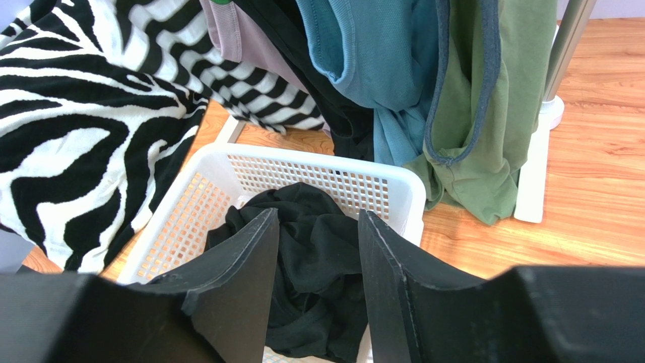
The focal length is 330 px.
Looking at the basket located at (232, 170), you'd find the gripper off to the right in this shot.
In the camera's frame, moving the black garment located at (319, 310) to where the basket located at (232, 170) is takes 13.7 centimeters left, 16.0 centimeters up and 15.3 centimeters forward.
